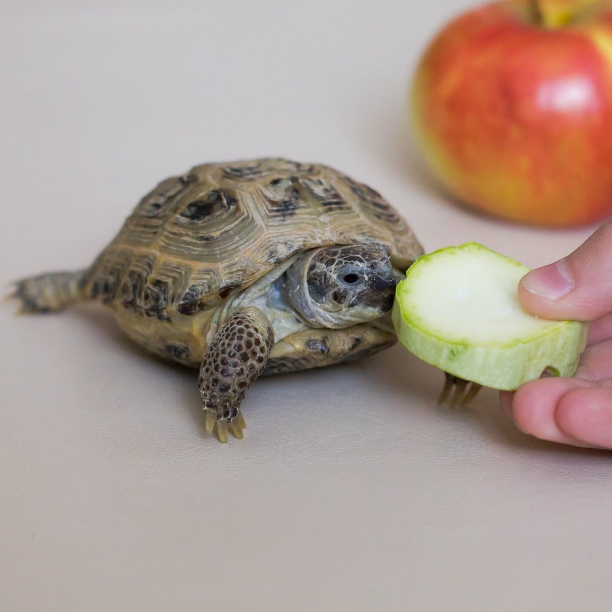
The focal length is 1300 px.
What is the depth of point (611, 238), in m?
0.299
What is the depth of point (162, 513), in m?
0.292
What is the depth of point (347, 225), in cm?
34.0
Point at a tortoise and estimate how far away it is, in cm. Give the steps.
Pixel: (247, 276)
Endpoints: (10, 296), (421, 254)
Size in pixels = sqrt((421 - 10)**2 + (296 - 254)**2) = 413 px
Real size ~ 10.6 cm
Distance = focal length * real size / size in pixels = 1300 * 10.6 / 413 = 33.4 cm
